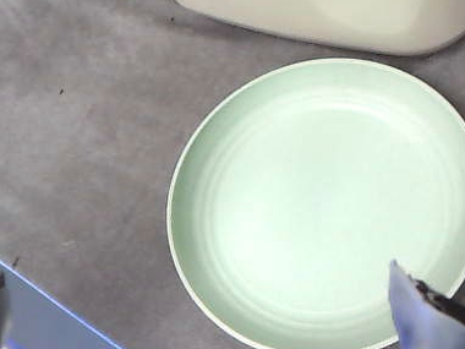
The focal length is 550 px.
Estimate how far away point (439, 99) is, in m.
0.341
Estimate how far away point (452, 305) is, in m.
0.114
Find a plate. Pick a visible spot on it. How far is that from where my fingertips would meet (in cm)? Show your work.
Where the fingertips would meet: pixel (203, 287), depth: about 13.4 cm
Plate: pixel (329, 207), depth: about 36.4 cm
Forward = object depth - fingertip depth = 36.4 - 13.4 = 23.0 cm
Right of the fingertips: about 8.3 cm
Down from the fingertips: about -0.8 cm
Total distance = sqrt(forward^2 + right^2 + down^2) = sqrt(23.0^2 + 8.3^2 + (-0.8)^2) = 24.5 cm
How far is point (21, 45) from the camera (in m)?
0.545
